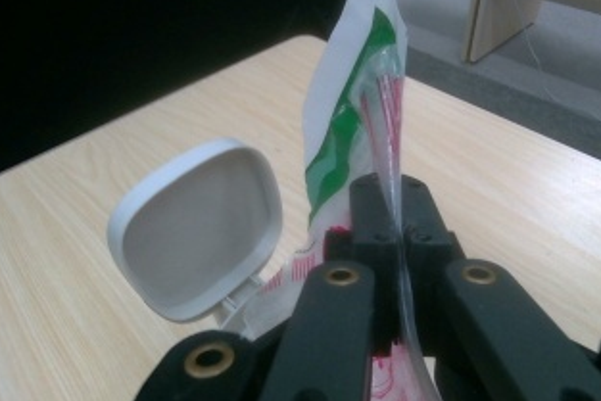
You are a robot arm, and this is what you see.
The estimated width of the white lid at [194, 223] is 73mm.
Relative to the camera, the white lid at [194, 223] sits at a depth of 178mm.
